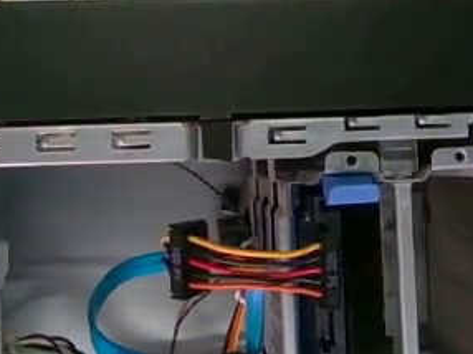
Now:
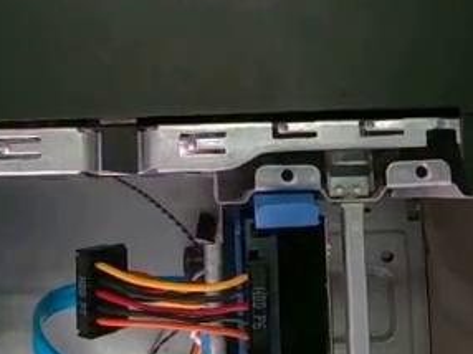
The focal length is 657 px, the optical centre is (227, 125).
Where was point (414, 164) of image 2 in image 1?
[454, 150]
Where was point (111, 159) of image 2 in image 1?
[210, 149]
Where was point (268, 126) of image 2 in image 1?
[341, 120]
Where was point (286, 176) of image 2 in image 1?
[351, 161]
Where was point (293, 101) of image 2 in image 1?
[361, 100]
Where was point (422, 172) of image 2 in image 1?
[460, 157]
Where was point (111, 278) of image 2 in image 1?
[202, 249]
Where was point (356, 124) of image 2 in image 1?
[412, 119]
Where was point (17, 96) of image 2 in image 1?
[131, 96]
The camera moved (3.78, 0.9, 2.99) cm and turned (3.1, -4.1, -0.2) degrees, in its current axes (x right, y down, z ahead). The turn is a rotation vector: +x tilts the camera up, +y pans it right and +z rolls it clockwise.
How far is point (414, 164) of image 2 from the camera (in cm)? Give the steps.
In image 1: (454, 150)
Lens distortion: small
Corrected for the turn = (454, 150) rotated by (-3.1, 4.1, 0.2) degrees = (509, 188)
Shift in x = 509 − 414 = 95 px
Pixels from centre = 509 − 227 = 282 px
Depth = (focal length × move right − pixels from centre × move ahead) ÷ shift = (657 × 3.78 − 282 × 2.99) ÷ 95 = (2483.46 − 843.18) ÷ 95 = 1640.28 ÷ 95 = 17.3 cm
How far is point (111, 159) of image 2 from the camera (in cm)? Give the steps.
In image 1: (210, 149)
Lens distortion: small
Corrected for the turn = (210, 149) rotated by (-3.1, 4.1, 0.2) degrees = (257, 185)
Shift in x = 257 − 111 = 146 px
Pixels from centre = 257 − 227 = 30 px
Depth = (focal length × move right − pixels from centre × move ahead) ÷ shift = (657 × 3.78 − 30 × 2.99) ÷ 146 = (2483.46 − 89.7) ÷ 146 = 2393.76 ÷ 146 = 16.4 cm
